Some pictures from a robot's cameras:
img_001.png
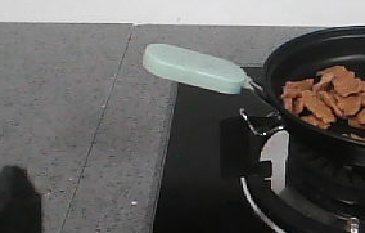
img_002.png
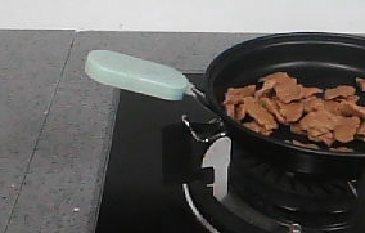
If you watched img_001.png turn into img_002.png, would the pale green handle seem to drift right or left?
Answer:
left
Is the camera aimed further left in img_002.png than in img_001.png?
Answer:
no
